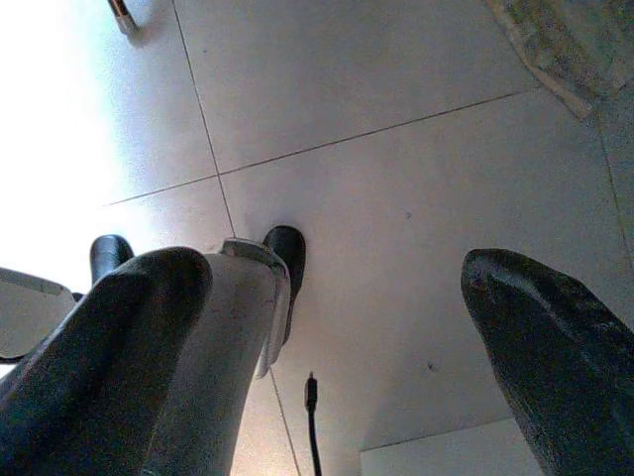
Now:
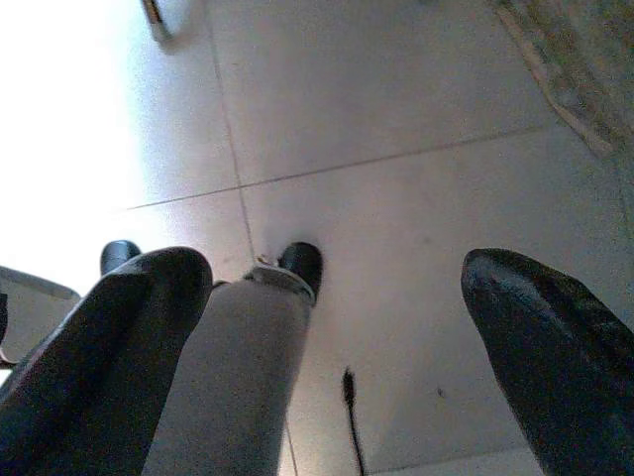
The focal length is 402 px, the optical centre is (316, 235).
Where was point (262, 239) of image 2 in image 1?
[243, 225]
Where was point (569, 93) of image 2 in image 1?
[544, 54]
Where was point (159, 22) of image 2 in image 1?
[126, 14]
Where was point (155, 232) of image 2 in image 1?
[140, 225]
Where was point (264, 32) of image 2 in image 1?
[230, 16]
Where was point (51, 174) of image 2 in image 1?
[34, 174]
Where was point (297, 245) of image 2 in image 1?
[279, 229]
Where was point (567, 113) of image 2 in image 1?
[545, 76]
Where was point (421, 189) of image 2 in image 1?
[399, 165]
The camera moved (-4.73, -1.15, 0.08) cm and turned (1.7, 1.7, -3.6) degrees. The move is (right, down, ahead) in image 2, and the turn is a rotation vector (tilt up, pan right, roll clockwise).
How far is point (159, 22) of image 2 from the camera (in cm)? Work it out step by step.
In image 1: (126, 14)
Lens distortion: small
Corrected for the turn = (126, 14) rotated by (-1.7, -1.7, 3.6) degrees = (128, 15)
Parallax in x = 128 - 159 = -31 px
Pixels from centre = 128 - 316 = -188 px
Depth = (focal length * move right - pixels from centre * move ahead) / parallax = (402 * (-4.73) - (-188) * 0.08) / (-31) = (-1901.46 - (-15.04)) / (-31) = -1886.42 / (-31) = 60.9 cm
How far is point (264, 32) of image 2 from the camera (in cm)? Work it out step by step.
In image 1: (230, 16)
Lens distortion: small
Corrected for the turn = (230, 16) rotated by (-1.7, -1.7, 3.6) degrees = (232, 25)
Parallax in x = 232 - 264 = -32 px
Pixels from centre = 232 - 316 = -84 px
Depth = (focal length * move right - pixels from centre * move ahead) / parallax = (402 * (-4.73) - (-84) * 0.08) / (-32) = (-1901.46 - (-6.72)) / (-32) = -1894.74 / (-32) = 59.2 cm
